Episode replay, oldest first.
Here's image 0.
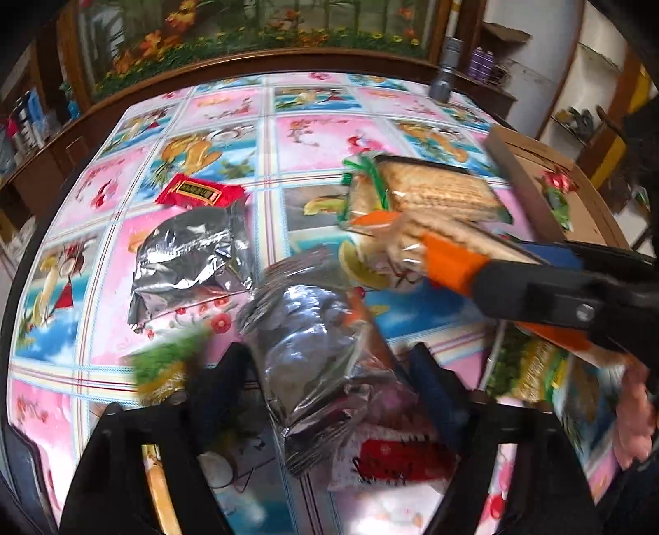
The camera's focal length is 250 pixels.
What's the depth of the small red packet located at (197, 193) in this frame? Around 15.8 cm.
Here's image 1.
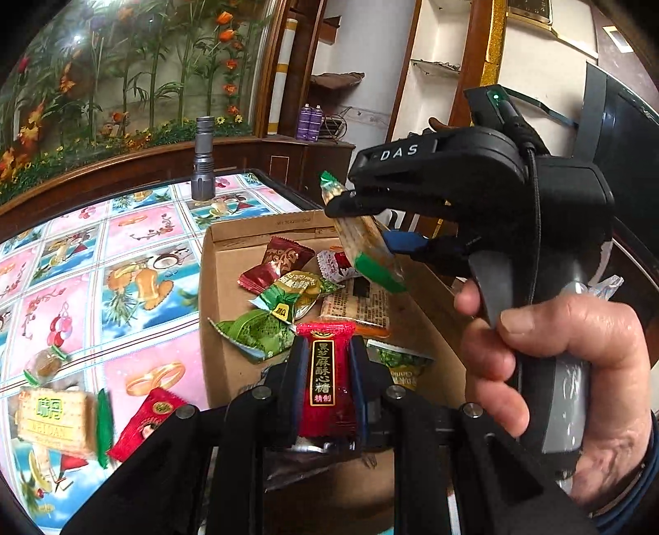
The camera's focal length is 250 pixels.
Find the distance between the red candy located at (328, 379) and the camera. Around 10.0 cm.
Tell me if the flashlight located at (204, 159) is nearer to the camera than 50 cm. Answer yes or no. Yes.
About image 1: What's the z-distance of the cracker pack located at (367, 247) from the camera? Around 15.9 cm.
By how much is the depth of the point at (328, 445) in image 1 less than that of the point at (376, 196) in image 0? 4.7 cm.
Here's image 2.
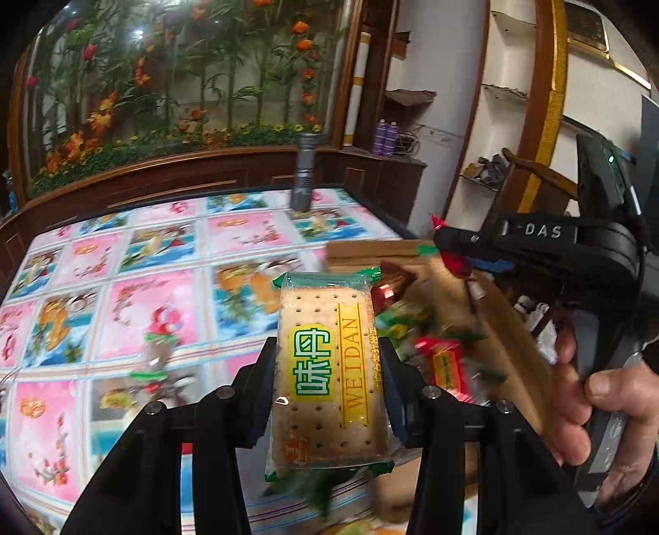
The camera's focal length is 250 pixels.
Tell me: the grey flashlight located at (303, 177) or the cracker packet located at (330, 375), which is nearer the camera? The cracker packet.
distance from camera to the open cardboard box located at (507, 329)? Around 24.5 cm.
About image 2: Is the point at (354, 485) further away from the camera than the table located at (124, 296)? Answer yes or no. No.
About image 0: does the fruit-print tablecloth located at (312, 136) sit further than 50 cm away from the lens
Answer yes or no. No.
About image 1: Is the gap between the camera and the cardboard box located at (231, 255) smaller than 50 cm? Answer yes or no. Yes.
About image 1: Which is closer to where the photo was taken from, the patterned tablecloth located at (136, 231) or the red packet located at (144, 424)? The red packet.
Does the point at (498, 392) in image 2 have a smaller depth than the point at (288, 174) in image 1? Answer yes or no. Yes.
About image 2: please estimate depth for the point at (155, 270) Around 28.3 cm.
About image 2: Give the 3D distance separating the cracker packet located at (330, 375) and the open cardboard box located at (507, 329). Around 26.1 cm.
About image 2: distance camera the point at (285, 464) Around 7.5 cm.
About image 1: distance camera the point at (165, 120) Around 85.1 cm.
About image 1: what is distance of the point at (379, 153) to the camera Around 11.3 cm.
